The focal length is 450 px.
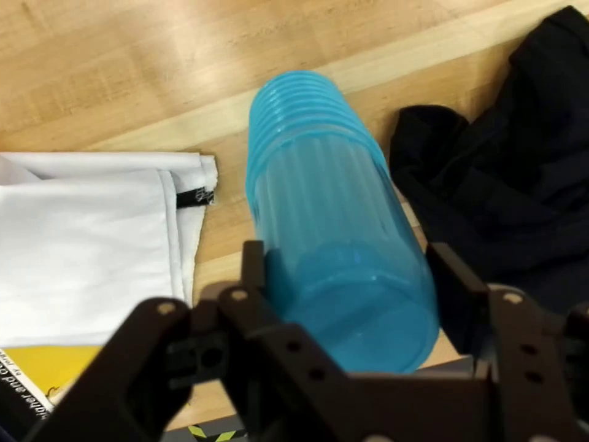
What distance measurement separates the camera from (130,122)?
0.335 metres

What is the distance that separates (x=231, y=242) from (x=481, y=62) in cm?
24.1

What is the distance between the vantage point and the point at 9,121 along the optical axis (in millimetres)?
326

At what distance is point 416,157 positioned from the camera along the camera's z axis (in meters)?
0.321

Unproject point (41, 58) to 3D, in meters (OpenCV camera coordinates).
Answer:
(-0.179, -0.115, 0.308)

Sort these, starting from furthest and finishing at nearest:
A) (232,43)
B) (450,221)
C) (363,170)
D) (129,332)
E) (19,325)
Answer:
1. (19,325)
2. (232,43)
3. (450,221)
4. (363,170)
5. (129,332)

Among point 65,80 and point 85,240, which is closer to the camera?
point 65,80

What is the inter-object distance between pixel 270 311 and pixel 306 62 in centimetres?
25.3

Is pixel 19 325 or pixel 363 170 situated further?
pixel 19 325

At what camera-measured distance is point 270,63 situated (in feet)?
1.065

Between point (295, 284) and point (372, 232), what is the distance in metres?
0.031

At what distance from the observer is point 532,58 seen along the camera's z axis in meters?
0.306

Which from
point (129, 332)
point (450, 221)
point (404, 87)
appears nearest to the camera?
point (129, 332)

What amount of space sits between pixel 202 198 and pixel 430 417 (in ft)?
0.948

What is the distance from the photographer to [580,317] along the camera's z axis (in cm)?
11.9

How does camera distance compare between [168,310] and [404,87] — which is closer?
[168,310]

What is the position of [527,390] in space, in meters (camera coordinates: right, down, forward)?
(0.042, 0.031, 0.084)

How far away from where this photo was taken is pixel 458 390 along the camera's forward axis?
0.093 m

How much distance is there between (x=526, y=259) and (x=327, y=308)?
19.5cm

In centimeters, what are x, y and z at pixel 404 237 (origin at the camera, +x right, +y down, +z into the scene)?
(3.7, 0.6, 15.4)

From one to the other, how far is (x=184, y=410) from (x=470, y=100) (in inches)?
16.62

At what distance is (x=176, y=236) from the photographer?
0.367m

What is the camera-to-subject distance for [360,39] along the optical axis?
32.3cm
